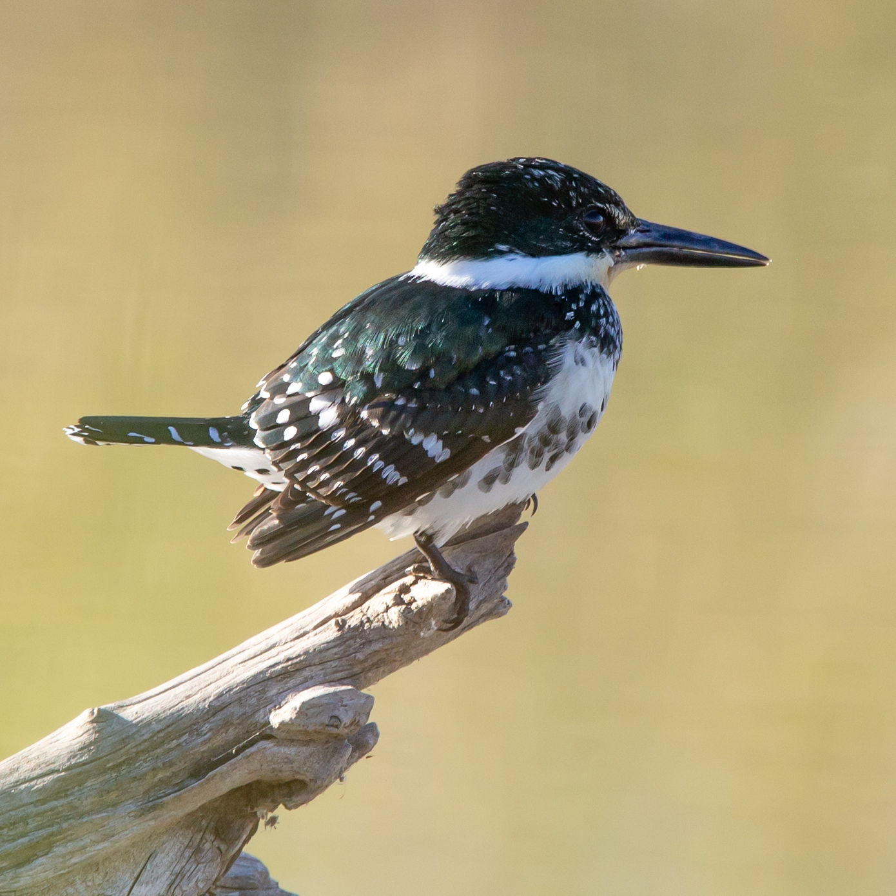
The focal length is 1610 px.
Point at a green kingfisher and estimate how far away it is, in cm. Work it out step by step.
Position in the image: (441, 372)
Opposite edges: (232, 523), (673, 227)
Size in the image = √((673 - 232)² + (523 - 227)²) = 531 px
Real size ≈ 14.5 cm
Depth = focal length · real size / size in the image = 1610 · 14.5 / 531 = 44.0 cm
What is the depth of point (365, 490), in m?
0.426
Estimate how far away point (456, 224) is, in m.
0.457
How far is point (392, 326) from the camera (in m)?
0.438
